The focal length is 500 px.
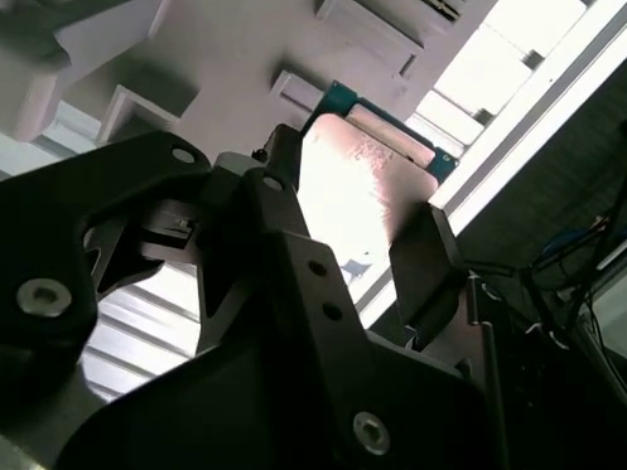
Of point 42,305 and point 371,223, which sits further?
point 371,223

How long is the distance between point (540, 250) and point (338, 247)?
1.318 meters

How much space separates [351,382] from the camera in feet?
0.232

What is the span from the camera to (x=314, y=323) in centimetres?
7.7

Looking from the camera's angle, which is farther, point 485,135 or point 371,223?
point 485,135

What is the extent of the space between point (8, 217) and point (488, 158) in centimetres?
27.6

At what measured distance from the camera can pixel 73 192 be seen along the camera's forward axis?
0.086 metres

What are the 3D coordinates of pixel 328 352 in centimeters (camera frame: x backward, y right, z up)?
(-7.4, 0.2, -1.7)

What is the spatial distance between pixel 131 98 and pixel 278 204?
171mm

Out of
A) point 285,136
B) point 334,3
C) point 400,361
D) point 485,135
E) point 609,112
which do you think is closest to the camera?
point 400,361

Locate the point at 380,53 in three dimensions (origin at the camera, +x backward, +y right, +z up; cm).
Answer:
(-25.1, 3.4, 9.2)

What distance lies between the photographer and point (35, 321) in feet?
0.209

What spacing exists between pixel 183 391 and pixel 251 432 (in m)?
0.011

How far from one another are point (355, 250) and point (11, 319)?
0.369 feet

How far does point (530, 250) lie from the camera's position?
1336 mm

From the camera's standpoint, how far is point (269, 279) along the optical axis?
0.288 feet

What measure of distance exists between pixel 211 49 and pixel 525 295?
4.165 ft

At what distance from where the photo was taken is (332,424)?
0.209ft

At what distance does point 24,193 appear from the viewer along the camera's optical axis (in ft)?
0.265

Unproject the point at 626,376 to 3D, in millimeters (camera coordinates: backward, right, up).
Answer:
(-1461, 925, -418)

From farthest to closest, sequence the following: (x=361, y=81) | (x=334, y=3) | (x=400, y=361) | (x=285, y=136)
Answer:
(x=361, y=81) > (x=334, y=3) > (x=285, y=136) > (x=400, y=361)

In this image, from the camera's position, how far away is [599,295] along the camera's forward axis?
4.040 feet

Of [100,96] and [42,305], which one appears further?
[100,96]
